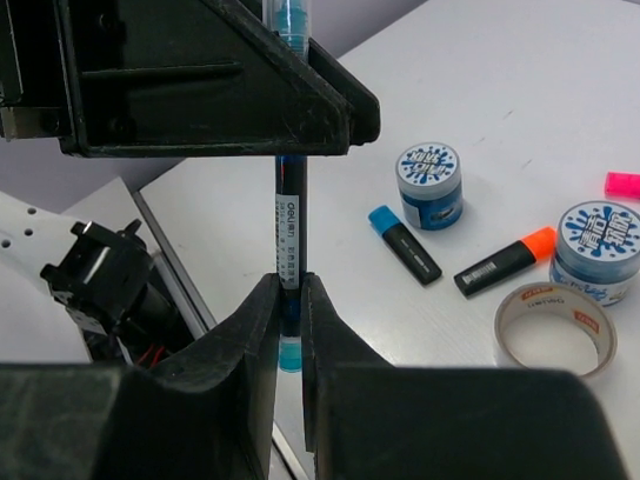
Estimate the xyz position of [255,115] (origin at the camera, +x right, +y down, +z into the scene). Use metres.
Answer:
(-0.017, -0.033, 0.123)

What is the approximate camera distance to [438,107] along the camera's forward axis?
0.61 metres

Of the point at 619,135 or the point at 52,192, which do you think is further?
the point at 52,192

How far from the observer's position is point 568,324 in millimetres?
402

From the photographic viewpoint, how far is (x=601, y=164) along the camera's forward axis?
48.9cm

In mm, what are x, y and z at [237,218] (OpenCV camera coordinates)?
(-106, -28, 589)

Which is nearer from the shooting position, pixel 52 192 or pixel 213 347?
pixel 213 347

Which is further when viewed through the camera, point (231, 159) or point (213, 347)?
point (231, 159)

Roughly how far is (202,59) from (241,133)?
2.2 cm

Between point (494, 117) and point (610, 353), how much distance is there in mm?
330

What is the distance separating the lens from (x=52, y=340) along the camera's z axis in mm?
549

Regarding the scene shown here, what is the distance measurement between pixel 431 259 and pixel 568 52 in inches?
14.66

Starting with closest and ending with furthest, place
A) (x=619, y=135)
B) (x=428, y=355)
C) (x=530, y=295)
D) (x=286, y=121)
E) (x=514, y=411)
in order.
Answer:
(x=514, y=411)
(x=286, y=121)
(x=530, y=295)
(x=428, y=355)
(x=619, y=135)

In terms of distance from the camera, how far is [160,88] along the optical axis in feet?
0.42

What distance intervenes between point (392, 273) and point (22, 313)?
477 mm

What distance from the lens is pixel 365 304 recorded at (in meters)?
0.47

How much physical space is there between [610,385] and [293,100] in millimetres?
372

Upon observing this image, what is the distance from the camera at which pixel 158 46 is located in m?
0.12

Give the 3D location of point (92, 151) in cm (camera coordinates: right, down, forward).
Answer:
(-6.7, -2.6, 13.4)

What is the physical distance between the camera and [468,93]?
2.003 feet

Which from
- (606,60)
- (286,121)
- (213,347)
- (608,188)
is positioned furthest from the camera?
(606,60)

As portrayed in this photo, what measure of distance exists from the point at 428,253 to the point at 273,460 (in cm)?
40.4

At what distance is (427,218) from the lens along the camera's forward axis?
1.576 feet
